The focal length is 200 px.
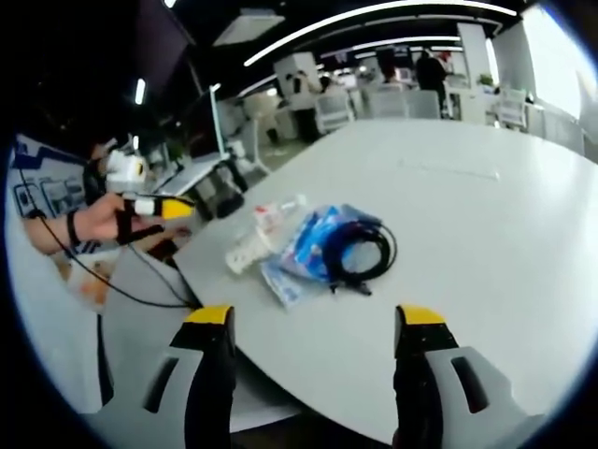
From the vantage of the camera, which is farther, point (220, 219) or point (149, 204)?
point (220, 219)

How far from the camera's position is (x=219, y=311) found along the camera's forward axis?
0.093m

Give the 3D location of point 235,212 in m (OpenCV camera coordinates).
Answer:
(-0.215, -0.020, 0.563)

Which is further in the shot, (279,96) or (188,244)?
(279,96)

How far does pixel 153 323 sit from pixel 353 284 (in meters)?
0.356

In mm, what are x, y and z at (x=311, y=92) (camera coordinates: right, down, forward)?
(53, -2123, 2831)

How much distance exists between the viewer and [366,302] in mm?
241

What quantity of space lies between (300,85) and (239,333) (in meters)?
3.551

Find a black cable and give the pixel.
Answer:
(360, 254)

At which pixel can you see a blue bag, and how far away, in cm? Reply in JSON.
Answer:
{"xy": [313, 241], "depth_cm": 31.5}

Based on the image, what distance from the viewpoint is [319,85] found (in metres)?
2.781

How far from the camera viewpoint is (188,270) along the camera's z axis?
1.338ft

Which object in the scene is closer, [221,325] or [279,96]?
[221,325]

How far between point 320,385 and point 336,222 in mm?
258

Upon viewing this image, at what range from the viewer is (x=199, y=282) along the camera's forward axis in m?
0.365

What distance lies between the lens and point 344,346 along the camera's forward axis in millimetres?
201

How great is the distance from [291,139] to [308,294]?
13.829ft

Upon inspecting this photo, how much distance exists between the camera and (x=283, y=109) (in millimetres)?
3723

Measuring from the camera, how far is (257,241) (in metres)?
0.323
